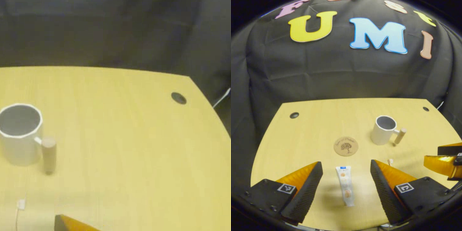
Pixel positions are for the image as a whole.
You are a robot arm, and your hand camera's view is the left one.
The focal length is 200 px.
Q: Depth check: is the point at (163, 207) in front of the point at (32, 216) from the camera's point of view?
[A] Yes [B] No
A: [B] No
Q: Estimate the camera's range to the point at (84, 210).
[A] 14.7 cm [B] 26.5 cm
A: [B] 26.5 cm
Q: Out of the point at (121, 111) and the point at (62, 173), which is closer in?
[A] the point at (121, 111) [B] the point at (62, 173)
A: [B] the point at (62, 173)
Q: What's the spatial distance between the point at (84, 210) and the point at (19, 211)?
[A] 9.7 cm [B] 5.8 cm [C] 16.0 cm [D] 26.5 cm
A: [A] 9.7 cm
